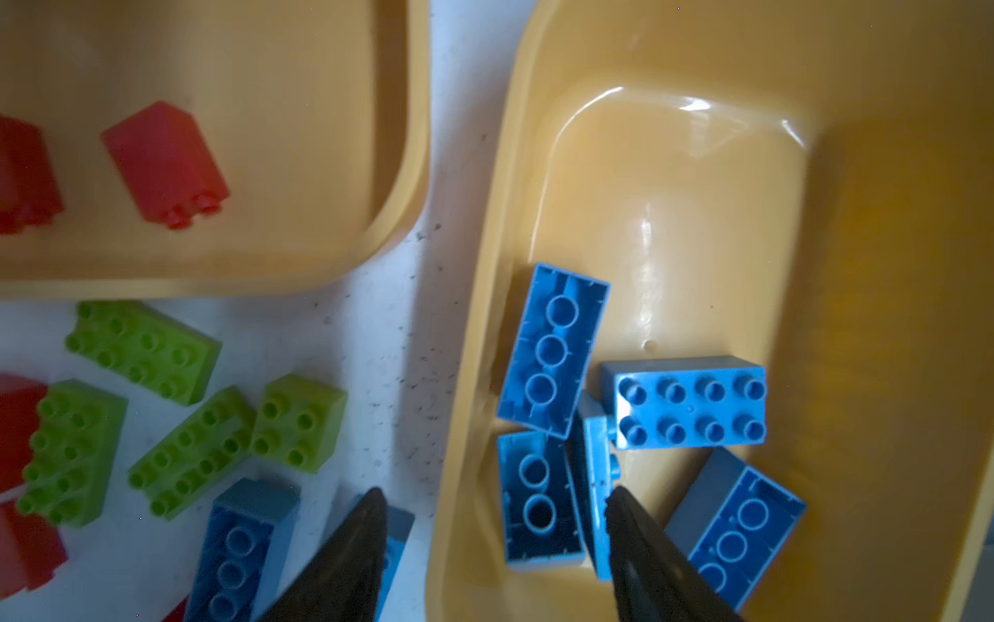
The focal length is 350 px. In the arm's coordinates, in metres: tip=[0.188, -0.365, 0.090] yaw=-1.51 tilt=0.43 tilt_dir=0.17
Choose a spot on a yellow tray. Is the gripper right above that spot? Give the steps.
Yellow tray: at (298, 81)
Going straight down, the gripper lands at: (498, 427)
Offset right in the image: about -0.093 m
Offset up in the image: about 0.145 m
Image right, in the arm's axes = (cos(yaw), sin(yaw)) = (cos(-1.51), sin(-1.51)) = (0.061, -0.998)
Image up, in the arm's axes = (-sin(yaw), cos(yaw)) = (0.998, 0.061)
Move = offset right * image right + offset up * image up = -0.093 * (0.061, -0.998) + 0.145 * (0.998, 0.061) = (0.139, 0.102) m
Target = tip + move = (0.188, -0.365) + (0.139, 0.102) = (0.327, -0.263) m
Distance to move = sqrt(0.139^2 + 0.102^2) = 0.172 m
Lined up (within 0.02 m)? 0.172 >= 0.02, so no
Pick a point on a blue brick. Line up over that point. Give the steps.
Blue brick: at (564, 305)
Going straight down, the gripper lands at: (498, 427)
Offset right in the image: about 0.028 m
Offset up in the image: about 0.047 m
Image right, in the arm's axes = (cos(yaw), sin(yaw)) = (cos(-1.51), sin(-1.51)) = (0.061, -0.998)
Image up, in the arm's axes = (-sin(yaw), cos(yaw)) = (0.998, 0.061)
Move = offset right * image right + offset up * image up = 0.028 * (0.061, -0.998) + 0.047 * (0.998, 0.061) = (0.049, -0.025) m
Target = tip + move = (0.188, -0.365) + (0.049, -0.025) = (0.237, -0.390) m
Distance to move = sqrt(0.049^2 + (-0.025)^2) = 0.055 m
Lined up before the move (within 0.02 m)? 0.055 >= 0.02, so no
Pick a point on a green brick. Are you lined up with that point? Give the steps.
Green brick: at (140, 344)
Going straight down, the gripper lands at: (498, 427)
Offset right in the image: about -0.169 m
Offset up in the image: about 0.029 m
Image right, in the arm's axes = (cos(yaw), sin(yaw)) = (cos(-1.51), sin(-1.51)) = (0.061, -0.998)
Image up, in the arm's axes = (-sin(yaw), cos(yaw)) = (0.998, 0.061)
Move = offset right * image right + offset up * image up = -0.169 * (0.061, -0.998) + 0.029 * (0.998, 0.061) = (0.019, 0.170) m
Target = tip + move = (0.188, -0.365) + (0.019, 0.170) = (0.207, -0.195) m
Distance to move = sqrt(0.019^2 + 0.170^2) = 0.171 m
Lined up (within 0.02 m)? 0.171 >= 0.02, so no
